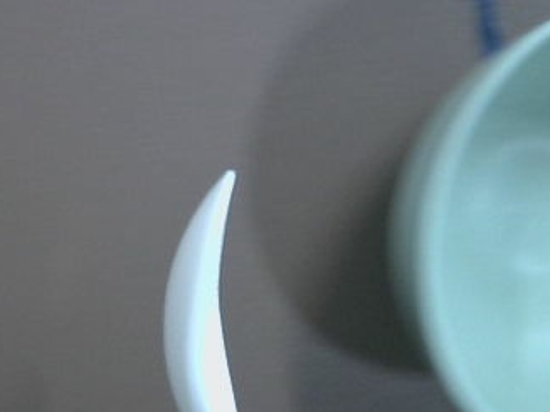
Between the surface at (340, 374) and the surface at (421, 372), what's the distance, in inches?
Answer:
~1.2 in.
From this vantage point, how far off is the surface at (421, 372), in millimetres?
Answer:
~281 mm.
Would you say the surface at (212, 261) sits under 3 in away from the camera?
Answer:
No.
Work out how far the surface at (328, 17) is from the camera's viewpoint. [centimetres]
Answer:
~25.8 cm.
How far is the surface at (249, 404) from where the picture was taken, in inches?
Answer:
~10.2 in.
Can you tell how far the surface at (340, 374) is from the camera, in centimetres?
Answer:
~26.8 cm.
